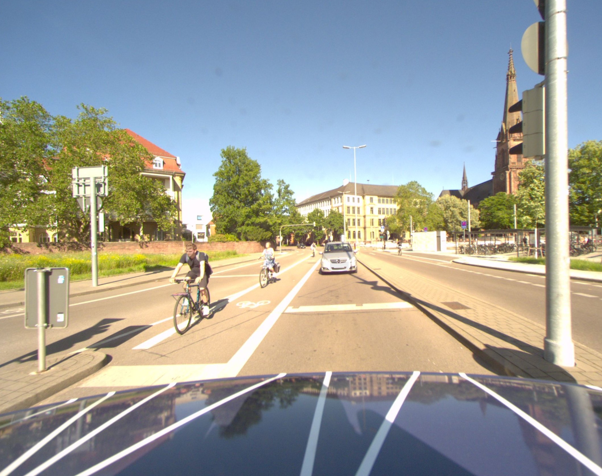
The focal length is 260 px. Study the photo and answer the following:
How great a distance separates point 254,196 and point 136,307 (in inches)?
2048

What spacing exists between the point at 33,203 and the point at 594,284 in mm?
49594

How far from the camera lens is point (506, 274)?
11148mm

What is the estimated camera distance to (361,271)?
13900 millimetres

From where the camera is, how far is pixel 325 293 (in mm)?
8457

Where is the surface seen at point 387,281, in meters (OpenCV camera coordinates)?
(3.26, 1.62, 9.36)

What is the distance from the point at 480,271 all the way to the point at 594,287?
505 centimetres

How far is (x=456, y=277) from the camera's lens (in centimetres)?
1035

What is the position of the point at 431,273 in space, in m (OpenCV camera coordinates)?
(6.40, 1.73, 12.00)

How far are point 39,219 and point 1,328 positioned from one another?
30.1 m

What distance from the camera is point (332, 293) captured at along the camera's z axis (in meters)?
8.43

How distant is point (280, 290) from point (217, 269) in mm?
11974

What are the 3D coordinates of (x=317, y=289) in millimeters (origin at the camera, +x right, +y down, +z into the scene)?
(674, 1866, 9435)

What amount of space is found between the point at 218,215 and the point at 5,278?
202 ft

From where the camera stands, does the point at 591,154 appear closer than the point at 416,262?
No

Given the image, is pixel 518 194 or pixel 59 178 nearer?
pixel 59 178

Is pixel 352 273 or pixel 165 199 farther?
pixel 165 199

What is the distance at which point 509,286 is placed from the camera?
801cm

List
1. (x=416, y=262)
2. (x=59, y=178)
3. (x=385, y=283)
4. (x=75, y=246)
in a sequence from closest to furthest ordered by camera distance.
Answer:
1. (x=385, y=283)
2. (x=416, y=262)
3. (x=59, y=178)
4. (x=75, y=246)

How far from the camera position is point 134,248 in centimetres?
3761

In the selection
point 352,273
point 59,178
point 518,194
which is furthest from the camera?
point 518,194

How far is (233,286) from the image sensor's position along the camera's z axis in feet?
38.1

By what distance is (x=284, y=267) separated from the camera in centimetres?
1870
